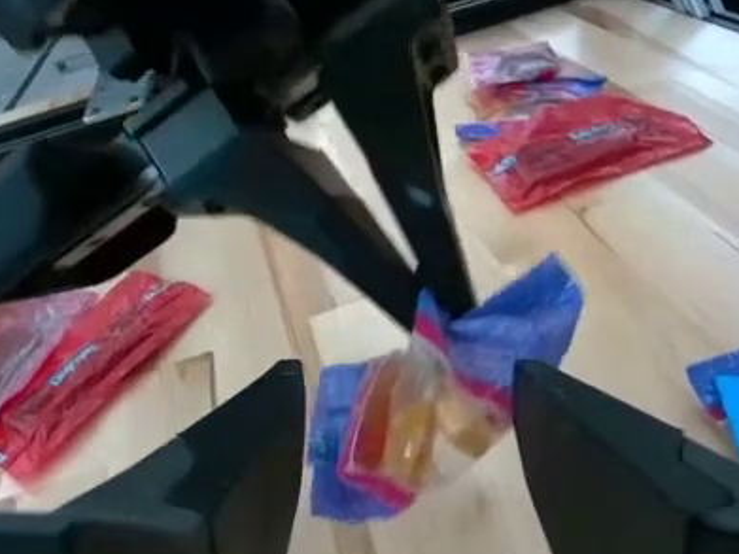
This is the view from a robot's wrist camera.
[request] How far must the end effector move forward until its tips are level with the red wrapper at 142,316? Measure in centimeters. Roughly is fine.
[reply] The red wrapper at 142,316 is 16 centimeters ahead.
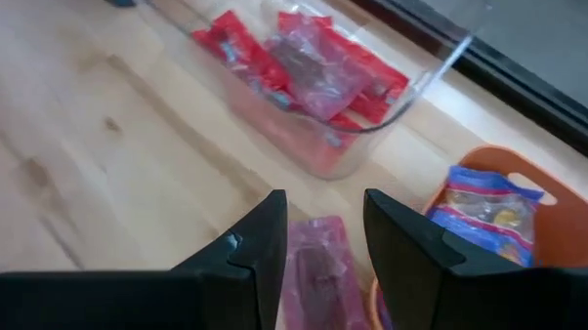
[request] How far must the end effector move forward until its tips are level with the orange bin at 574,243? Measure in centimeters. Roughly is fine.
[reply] The orange bin at 574,243 is 8 centimeters ahead.
